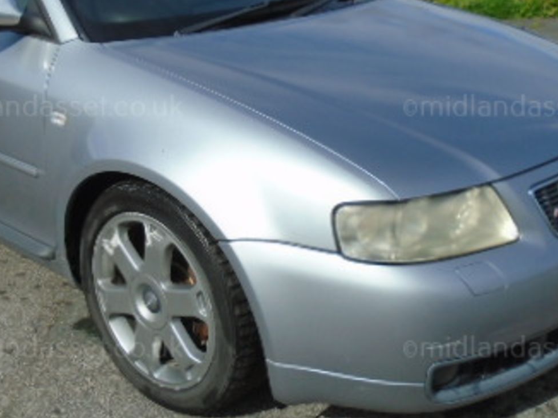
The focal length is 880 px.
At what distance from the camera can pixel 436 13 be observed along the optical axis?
3568 mm

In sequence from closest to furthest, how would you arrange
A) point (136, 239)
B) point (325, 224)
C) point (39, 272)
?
point (325, 224) → point (136, 239) → point (39, 272)

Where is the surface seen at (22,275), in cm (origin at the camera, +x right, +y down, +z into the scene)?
(-106, 27, 357)

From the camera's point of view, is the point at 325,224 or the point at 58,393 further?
the point at 58,393

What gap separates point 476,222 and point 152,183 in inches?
35.6

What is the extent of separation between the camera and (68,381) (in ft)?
9.35

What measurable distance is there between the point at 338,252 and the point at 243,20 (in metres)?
1.19

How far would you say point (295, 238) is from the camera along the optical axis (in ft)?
7.34

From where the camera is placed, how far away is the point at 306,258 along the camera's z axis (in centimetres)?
223

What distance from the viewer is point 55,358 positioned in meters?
2.99

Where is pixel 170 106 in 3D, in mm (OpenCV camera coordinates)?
(-311, -295, 2497)

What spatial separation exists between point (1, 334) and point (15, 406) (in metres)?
0.49

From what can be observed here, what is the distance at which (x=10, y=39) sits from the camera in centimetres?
294

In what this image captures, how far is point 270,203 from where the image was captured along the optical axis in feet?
7.42

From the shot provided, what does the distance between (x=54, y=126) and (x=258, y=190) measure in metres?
0.86

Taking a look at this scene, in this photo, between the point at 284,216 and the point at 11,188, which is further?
the point at 11,188

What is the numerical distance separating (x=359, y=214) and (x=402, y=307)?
25 centimetres

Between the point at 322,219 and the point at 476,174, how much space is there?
43 centimetres

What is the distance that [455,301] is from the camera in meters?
2.20

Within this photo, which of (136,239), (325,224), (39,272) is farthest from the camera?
(39,272)

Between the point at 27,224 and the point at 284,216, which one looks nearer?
the point at 284,216

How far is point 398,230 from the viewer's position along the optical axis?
221cm

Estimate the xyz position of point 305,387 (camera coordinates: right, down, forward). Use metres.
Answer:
(0.07, 0.47, 2.38)
